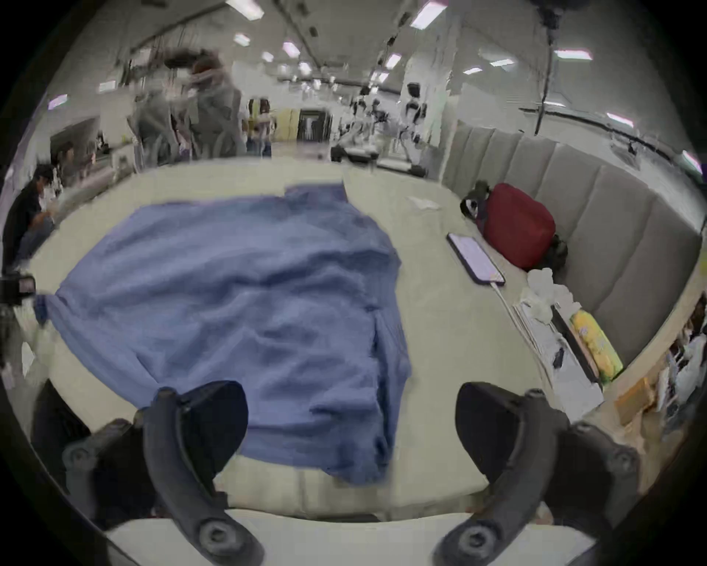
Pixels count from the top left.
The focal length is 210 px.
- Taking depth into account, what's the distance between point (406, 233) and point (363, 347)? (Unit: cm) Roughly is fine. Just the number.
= 29
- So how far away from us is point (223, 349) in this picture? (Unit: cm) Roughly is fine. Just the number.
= 16
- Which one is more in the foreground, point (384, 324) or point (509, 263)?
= point (384, 324)
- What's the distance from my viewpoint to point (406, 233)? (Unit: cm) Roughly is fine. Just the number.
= 41
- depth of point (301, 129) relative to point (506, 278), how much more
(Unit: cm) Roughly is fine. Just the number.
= 511
